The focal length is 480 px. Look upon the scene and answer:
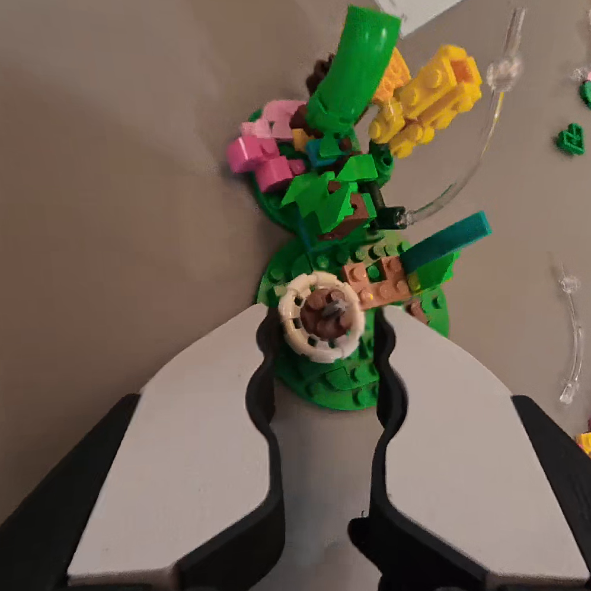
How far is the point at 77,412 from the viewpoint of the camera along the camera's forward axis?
5.15 inches

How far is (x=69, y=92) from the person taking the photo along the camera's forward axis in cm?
15.7

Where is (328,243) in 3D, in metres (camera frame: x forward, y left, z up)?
(0.159, -0.011, 0.016)

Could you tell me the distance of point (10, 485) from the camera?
12.0cm

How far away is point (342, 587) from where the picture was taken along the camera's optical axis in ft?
0.468

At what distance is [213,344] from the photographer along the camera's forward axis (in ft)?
0.365

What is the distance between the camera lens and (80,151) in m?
0.152

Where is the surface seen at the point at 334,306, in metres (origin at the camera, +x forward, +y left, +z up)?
(0.144, -0.012, -0.004)

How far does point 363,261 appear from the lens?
0.543 ft

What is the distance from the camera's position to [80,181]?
0.150m

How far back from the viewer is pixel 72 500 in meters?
0.073

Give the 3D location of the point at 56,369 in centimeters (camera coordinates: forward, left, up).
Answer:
(13.2, 6.4, -2.1)
